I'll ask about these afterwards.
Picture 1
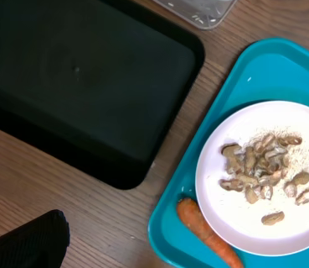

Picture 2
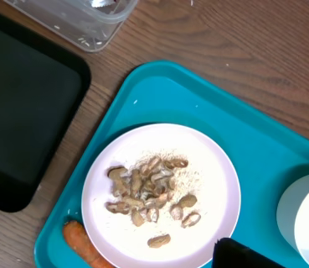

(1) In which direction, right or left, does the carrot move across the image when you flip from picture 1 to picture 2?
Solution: left
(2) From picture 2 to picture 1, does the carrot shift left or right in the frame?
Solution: right
